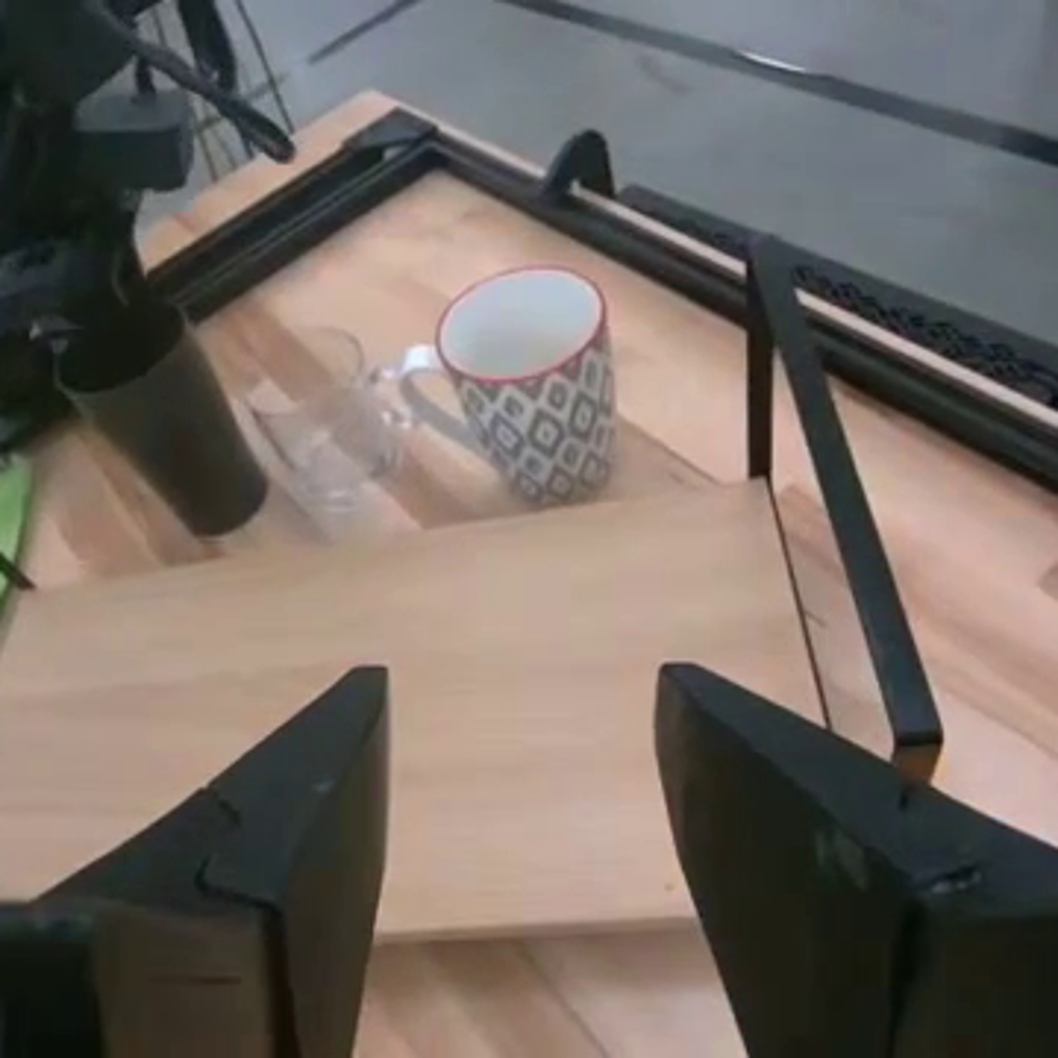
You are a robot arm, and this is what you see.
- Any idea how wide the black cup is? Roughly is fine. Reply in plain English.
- My estimate is 6 cm.
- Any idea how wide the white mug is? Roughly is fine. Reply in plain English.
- My estimate is 11 cm.
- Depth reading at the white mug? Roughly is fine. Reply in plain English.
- Roughly 47 cm from the viewpoint.
